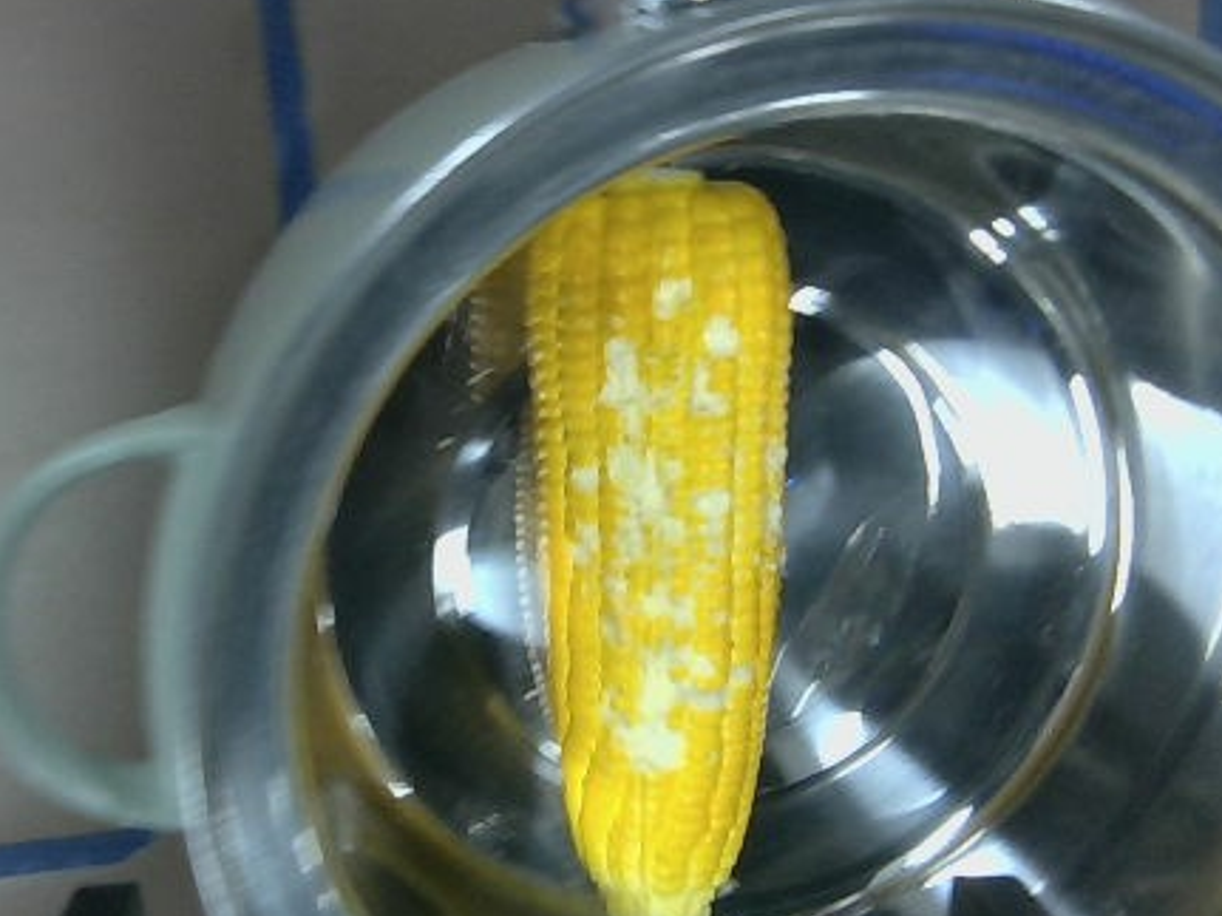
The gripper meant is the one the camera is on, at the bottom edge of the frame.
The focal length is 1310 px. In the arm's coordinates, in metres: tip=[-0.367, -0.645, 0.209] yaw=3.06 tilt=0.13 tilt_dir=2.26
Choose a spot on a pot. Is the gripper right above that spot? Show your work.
Pot: pixel (1053, 682)
Where the gripper would land: (424, 549)
Gap right in the picture ≈ 0.165 m
Gap up in the picture ≈ -0.044 m
Picture right, in the arm's axes = (cos(yaw), sin(yaw)) = (cos(3.06), sin(3.06)) = (-0.997, 0.082)
Picture up, in the arm's axes = (-sin(yaw), cos(yaw)) = (-0.082, -0.997)
Move = gap right * picture right + gap up * picture up = 0.165 * (-0.997, 0.082) + (-0.044) * (-0.082, -0.997) = (-0.161, 0.057) m
Target = tip + move = (-0.367, -0.645) + (-0.161, 0.057) = (-0.528, -0.588) m
Distance to move = sqrt((-0.161)^2 + 0.057^2) = 0.171 m
Lined up (within 0.02 m)? 0.171 >= 0.02, so no
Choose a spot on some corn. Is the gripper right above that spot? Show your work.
Corn: pixel (662, 276)
Where the gripper would land: (424, 549)
Gap right in the picture ≈ 0.046 m
Gap up in the picture ≈ 0.067 m
Picture right, in the arm's axes = (cos(yaw), sin(yaw)) = (cos(3.06), sin(3.06)) = (-0.997, 0.082)
Picture up, in the arm's axes = (-sin(yaw), cos(yaw)) = (-0.082, -0.997)
Move = gap right * picture right + gap up * picture up = 0.046 * (-0.997, 0.082) + 0.067 * (-0.082, -0.997) = (-0.051, -0.063) m
Target = tip + move = (-0.367, -0.645) + (-0.051, -0.063) = (-0.418, -0.708) m
Distance to move = sqrt((-0.051)^2 + (-0.063)^2) = 0.081 m
Lined up (within 0.02 m)? 0.081 >= 0.02, so no
